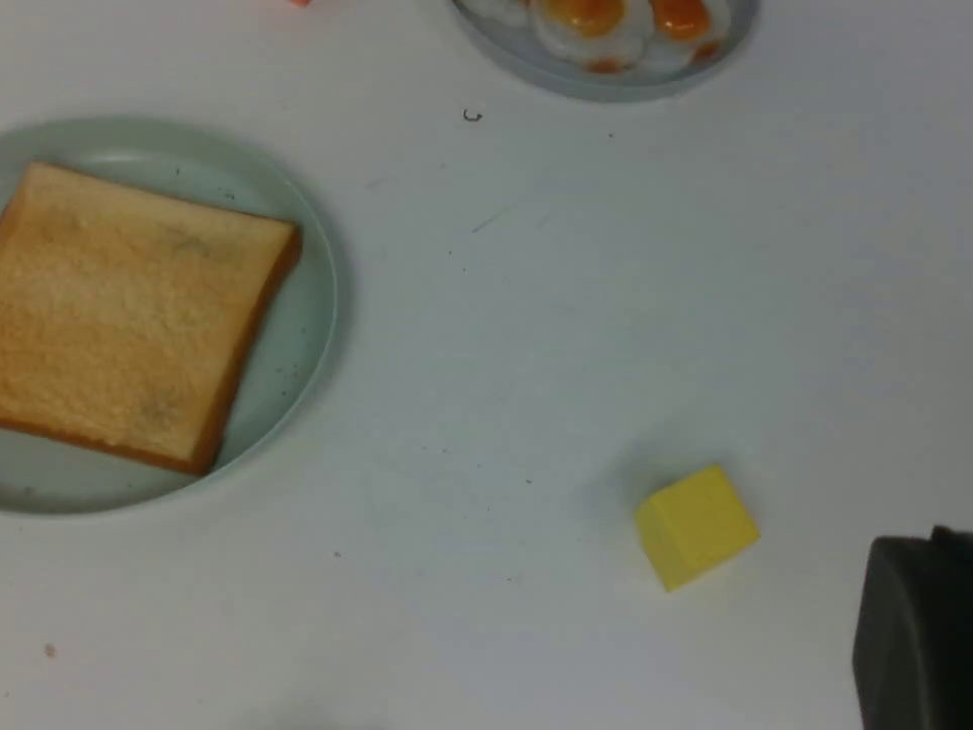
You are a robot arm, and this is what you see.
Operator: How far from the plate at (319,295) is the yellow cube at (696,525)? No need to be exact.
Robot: 19cm
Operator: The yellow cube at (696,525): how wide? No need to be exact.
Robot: 5cm
